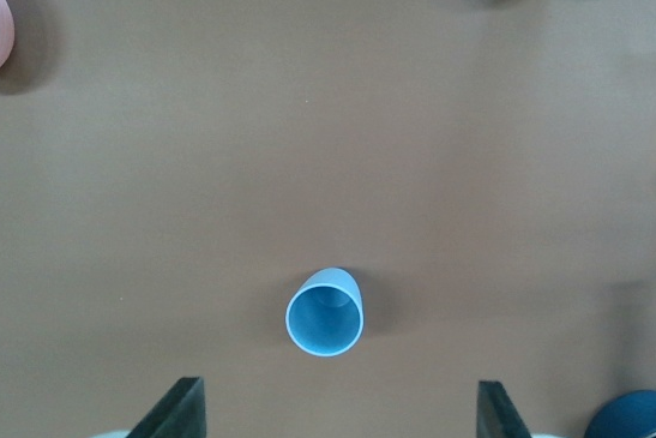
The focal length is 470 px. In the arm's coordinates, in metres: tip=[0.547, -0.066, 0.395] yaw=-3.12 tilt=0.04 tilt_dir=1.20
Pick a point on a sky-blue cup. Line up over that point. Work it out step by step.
Sky-blue cup: pixel (323, 316)
Spot straight below the gripper: (368, 223)
Offset right in the picture ≈ -0.054 m
Offset up in the picture ≈ -0.105 m
Picture right, in the arm's axes = (cos(yaw), sin(yaw)) = (cos(-3.12), sin(-3.12)) = (-1.000, -0.022)
Picture up, in the arm's axes = (-sin(yaw), cos(yaw)) = (0.022, -1.000)
Move = offset right × picture right + offset up × picture up = -0.054 × (-1.000, -0.022) + (-0.105) × (0.022, -1.000) = (0.052, 0.106) m
Target = tip + move = (0.547, -0.066) + (0.052, 0.106) = (0.599, 0.040) m
Distance to move = √(0.052² + 0.106²) = 0.118 m
Lined up before the move (within 0.02 m)? 0.118 ≥ 0.02, so no
